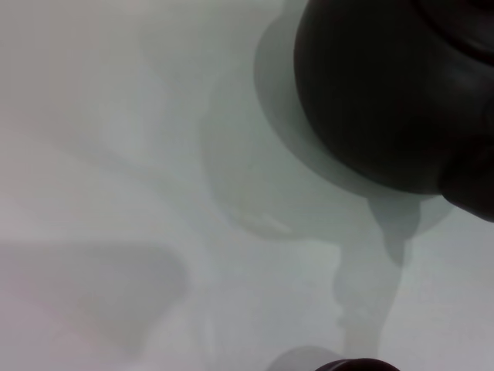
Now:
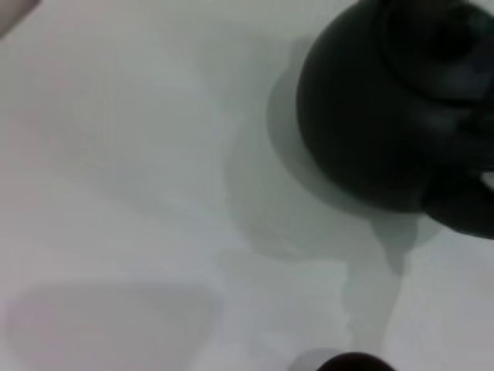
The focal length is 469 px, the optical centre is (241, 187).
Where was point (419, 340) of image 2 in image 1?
[418, 342]
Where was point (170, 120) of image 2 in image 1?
[136, 57]
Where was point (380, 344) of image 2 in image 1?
[375, 345]
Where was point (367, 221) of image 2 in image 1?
[365, 200]
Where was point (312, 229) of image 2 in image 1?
[301, 204]
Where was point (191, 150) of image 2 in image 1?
[160, 96]
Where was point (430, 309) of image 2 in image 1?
[431, 307]
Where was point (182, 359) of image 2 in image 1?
[134, 355]
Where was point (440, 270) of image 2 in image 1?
[443, 262]
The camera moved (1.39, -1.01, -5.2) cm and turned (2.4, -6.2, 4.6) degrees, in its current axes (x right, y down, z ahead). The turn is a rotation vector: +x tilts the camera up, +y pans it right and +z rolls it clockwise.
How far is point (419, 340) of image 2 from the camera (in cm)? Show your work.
Match in image 1: (418, 342)
Lens distortion: small
Without the rotation = (418, 342) rotated by (-2.4, 6.2, -4.6) degrees = (496, 355)
Parallax in x = 496 - 419 = 77 px
Pixels from centre = 496 - 241 = 255 px
Depth = (focal length · move right - pixels from centre · move ahead) / parallax = (469 · 1.39 - 255 · (-5.2)) / 77 = (651.91 - (-1326)) / 77 = 1977.91 / 77 = 25.7 cm
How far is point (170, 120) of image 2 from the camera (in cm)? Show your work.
Match in image 1: (136, 57)
Lens distortion: small
Without the rotation = (136, 57) rotated by (-2.4, 6.2, -4.6) degrees = (180, 87)
Parallax in y = 87 - 120 = -33 px
Pixels from centre = 87 - 187 = -100 px
Depth = (focal length · move down - pixels from centre · move ahead) / parallax = (469 · (-1.01) - (-100) · (-5.2)) / (-33) = (-473.69 - 520) / (-33) = -993.69 / (-33) = 30.1 cm
